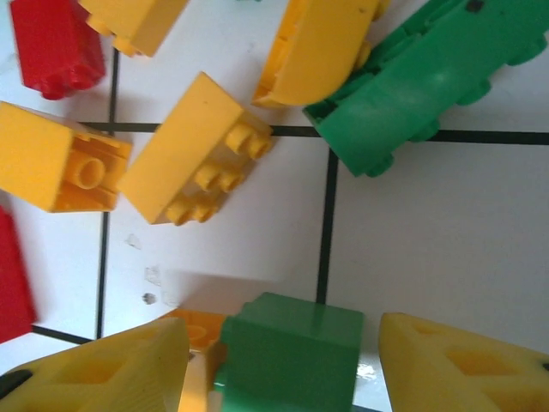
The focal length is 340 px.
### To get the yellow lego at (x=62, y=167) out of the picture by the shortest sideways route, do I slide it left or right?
left

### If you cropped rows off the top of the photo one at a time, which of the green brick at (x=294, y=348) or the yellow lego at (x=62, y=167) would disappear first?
the yellow lego

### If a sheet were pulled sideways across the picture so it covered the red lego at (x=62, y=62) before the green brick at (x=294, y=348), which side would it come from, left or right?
left

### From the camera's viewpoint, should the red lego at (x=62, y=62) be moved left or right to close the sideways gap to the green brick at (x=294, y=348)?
right

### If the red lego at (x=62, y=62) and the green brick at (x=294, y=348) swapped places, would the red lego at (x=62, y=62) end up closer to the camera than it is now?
yes

